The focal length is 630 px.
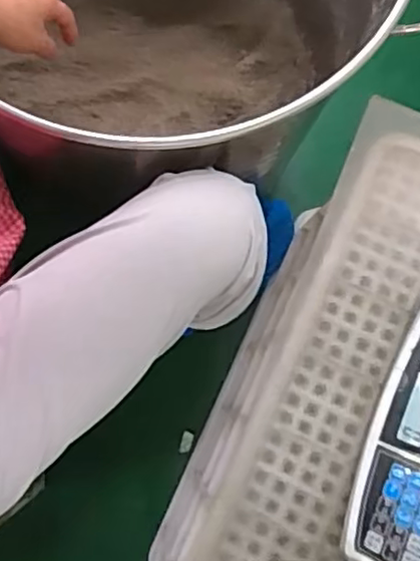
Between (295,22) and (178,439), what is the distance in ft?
2.180

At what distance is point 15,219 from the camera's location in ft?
2.198

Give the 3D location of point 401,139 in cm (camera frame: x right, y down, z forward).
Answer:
(20.3, -15.3, 68.7)

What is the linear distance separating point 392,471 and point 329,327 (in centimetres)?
13.9

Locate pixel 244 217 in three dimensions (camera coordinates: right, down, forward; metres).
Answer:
(0.027, -0.054, 0.522)

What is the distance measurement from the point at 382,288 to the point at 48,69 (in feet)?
1.791

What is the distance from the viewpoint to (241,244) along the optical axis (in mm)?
520

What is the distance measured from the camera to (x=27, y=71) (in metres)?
0.846

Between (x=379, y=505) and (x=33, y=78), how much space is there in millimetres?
678

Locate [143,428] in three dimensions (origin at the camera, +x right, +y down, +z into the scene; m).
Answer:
(-0.107, 0.227, 1.008)

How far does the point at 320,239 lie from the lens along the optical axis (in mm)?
667

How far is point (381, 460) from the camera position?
0.605 meters

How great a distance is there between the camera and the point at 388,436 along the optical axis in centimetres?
60.8

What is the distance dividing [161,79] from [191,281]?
1.595 ft

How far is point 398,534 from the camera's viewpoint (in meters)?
0.573

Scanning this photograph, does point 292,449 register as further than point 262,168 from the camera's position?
No

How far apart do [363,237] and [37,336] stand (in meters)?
0.353

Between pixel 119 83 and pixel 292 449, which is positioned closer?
pixel 292 449

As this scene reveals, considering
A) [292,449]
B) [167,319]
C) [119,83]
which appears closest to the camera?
[167,319]

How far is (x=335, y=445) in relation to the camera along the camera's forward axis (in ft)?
2.109

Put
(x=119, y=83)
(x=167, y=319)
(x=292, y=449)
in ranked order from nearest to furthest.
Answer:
(x=167, y=319) < (x=292, y=449) < (x=119, y=83)

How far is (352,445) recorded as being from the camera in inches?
25.44

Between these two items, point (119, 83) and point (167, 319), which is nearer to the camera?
point (167, 319)
